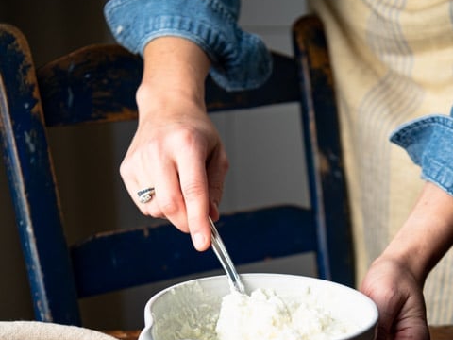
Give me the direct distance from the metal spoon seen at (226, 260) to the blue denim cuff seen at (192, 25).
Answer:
Estimated: 325 mm.
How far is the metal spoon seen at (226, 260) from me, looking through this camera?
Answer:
About 990 mm from the camera.
